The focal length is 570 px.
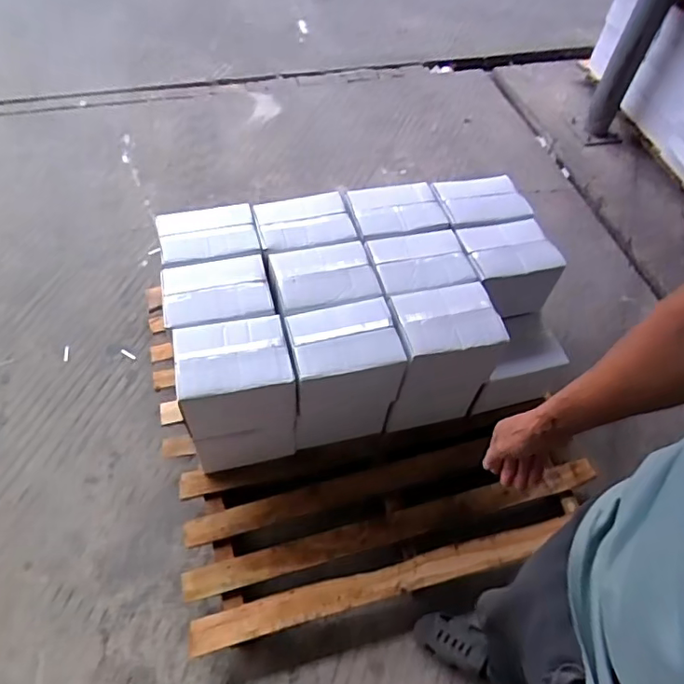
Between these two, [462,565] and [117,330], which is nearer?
[462,565]

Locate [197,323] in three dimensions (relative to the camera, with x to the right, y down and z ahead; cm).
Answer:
(-30.1, -3.8, 117.7)

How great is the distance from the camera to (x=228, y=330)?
117.4 cm

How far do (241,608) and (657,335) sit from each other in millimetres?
1021

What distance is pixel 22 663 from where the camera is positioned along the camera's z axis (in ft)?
3.899

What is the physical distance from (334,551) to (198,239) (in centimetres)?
78.3

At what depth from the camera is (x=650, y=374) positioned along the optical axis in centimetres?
54.4

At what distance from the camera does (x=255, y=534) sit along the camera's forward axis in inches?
50.94

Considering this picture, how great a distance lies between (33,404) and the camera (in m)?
1.543

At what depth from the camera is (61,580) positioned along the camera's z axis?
4.214 ft

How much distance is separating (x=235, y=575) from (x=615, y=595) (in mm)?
987

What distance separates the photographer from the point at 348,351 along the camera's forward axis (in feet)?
3.826

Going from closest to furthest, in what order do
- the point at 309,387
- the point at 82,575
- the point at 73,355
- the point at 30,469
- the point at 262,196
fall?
the point at 309,387 < the point at 82,575 < the point at 30,469 < the point at 73,355 < the point at 262,196

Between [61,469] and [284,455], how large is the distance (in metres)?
0.581

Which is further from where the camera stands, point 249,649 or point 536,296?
point 536,296

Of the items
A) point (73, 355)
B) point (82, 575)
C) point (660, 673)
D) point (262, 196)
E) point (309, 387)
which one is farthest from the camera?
point (262, 196)

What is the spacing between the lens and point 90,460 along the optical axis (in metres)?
1.461

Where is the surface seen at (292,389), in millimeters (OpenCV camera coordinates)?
(-100, 96, 1138)

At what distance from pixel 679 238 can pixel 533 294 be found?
1188mm

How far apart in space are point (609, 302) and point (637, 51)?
120.8 cm

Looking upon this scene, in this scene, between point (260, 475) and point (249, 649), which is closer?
point (249, 649)

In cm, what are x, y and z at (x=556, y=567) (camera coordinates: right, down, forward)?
(22.0, 23.1, 58.1)

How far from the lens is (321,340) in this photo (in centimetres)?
117.7
